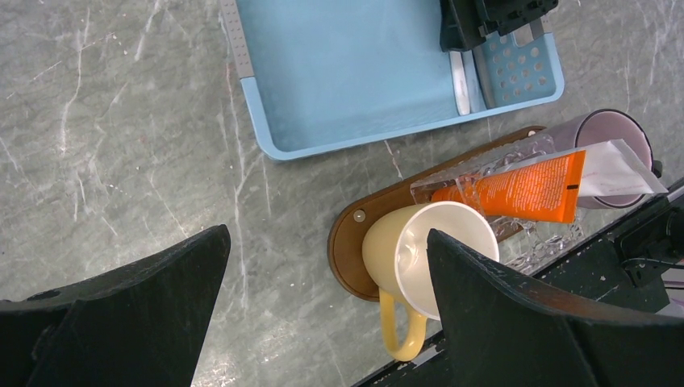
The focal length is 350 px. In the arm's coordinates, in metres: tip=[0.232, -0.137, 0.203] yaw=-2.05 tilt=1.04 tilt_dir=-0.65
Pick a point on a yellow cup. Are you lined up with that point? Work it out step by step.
Yellow cup: at (395, 239)
Where the gripper would land if it went straight down: (279, 237)
Error right in the image ~ 0.064 m
Error up in the image ~ -0.001 m
Image right, in the arm's axes = (cos(yaw), sin(yaw)) = (cos(-2.05), sin(-2.05)) = (-0.461, -0.887)
Image up, in the arm's axes = (-sin(yaw), cos(yaw)) = (0.887, -0.461)
Move = error right * image right + error up * image up = 0.064 * (-0.461, -0.887) + (-0.001) * (0.887, -0.461) = (-0.030, -0.056) m
New position = tip + move = (0.232, -0.137) + (-0.030, -0.056) = (0.202, -0.193) m
Distance to move = sqrt((-0.030)**2 + (-0.056)**2) = 0.064 m
Lined up (within 0.02 m)? 0.064 >= 0.02, so no
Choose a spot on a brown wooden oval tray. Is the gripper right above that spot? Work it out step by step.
Brown wooden oval tray: at (393, 197)
Where the gripper would land if it went straight down: (279, 237)
Error right in the image ~ 0.104 m
Error up in the image ~ 0.040 m
Image right, in the arm's axes = (cos(yaw), sin(yaw)) = (cos(-2.05), sin(-2.05)) = (-0.461, -0.887)
Image up, in the arm's axes = (-sin(yaw), cos(yaw)) = (0.887, -0.461)
Move = error right * image right + error up * image up = 0.104 * (-0.461, -0.887) + 0.040 * (0.887, -0.461) = (-0.012, -0.111) m
New position = tip + move = (0.232, -0.137) + (-0.012, -0.111) = (0.220, -0.248) m
Distance to move = sqrt((-0.012)**2 + (-0.111)**2) = 0.112 m
Lined up (within 0.02 m)? 0.112 >= 0.02, so no
